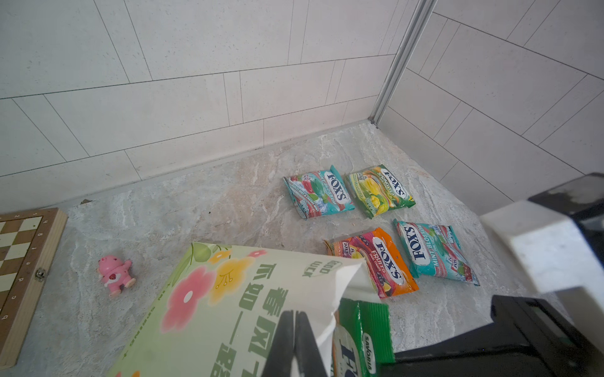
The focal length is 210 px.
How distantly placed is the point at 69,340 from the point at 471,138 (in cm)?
95.5

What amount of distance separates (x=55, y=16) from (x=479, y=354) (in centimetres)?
57.1

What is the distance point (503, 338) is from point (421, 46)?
2.509 feet

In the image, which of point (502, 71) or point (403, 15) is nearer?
point (502, 71)

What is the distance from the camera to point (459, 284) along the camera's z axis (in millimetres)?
446

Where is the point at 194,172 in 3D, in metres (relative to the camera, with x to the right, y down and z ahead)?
(-0.247, -0.065, 0.533)

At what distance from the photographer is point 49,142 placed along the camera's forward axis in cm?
38.5

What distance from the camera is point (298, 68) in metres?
0.537

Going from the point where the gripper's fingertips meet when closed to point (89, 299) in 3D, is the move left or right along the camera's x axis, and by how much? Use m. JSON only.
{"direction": "left", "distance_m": 0.335}

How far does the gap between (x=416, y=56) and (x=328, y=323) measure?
814 millimetres

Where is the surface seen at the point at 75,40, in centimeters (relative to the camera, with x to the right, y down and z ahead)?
(-32.7, -22.8, 31.9)

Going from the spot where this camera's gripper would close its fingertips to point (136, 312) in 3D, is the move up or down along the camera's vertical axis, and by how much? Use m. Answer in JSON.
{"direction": "down", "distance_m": 0.121}

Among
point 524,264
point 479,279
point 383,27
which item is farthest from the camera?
point 383,27

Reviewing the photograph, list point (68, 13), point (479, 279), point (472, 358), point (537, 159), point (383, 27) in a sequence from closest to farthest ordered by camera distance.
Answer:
point (472, 358)
point (68, 13)
point (479, 279)
point (537, 159)
point (383, 27)

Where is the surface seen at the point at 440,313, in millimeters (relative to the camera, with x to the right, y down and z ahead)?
(288, 203, 406)

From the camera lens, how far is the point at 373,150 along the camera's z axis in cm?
68.1

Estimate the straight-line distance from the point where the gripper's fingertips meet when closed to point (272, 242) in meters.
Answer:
0.358

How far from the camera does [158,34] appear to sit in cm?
36.3

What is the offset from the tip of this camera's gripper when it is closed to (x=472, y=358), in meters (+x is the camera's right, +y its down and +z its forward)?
(0.102, 0.031, 0.023)

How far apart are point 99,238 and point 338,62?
0.684 m

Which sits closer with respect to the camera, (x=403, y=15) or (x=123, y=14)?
(x=123, y=14)

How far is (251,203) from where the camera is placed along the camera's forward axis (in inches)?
19.71

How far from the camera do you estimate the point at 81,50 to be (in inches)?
12.96

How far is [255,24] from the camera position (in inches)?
16.72

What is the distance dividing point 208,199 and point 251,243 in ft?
0.488

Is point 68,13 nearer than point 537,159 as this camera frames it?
Yes

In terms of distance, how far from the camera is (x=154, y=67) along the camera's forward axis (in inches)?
15.38
